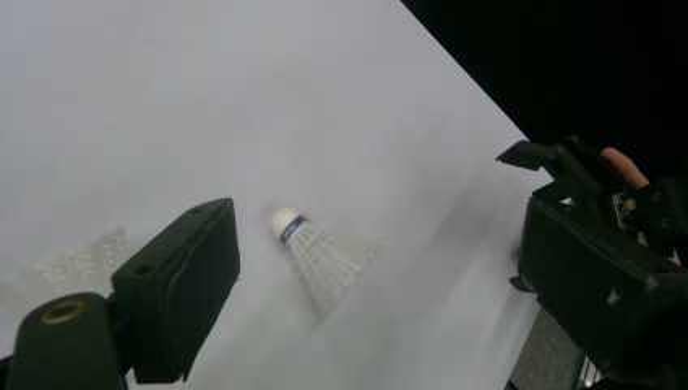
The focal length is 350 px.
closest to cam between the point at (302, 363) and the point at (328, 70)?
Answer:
point at (302, 363)
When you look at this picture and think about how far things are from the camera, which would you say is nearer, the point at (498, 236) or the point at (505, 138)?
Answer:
point at (498, 236)
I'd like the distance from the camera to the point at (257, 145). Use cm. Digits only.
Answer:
29
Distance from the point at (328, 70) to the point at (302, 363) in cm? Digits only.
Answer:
27
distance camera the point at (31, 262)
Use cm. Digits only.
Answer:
20
